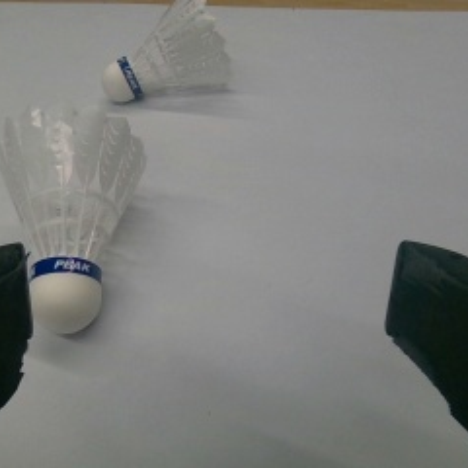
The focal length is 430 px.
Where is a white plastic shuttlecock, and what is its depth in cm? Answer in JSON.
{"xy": [71, 153], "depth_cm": 15.5}
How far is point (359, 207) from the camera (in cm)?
19.2
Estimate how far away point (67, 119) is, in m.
0.157
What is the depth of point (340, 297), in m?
0.158
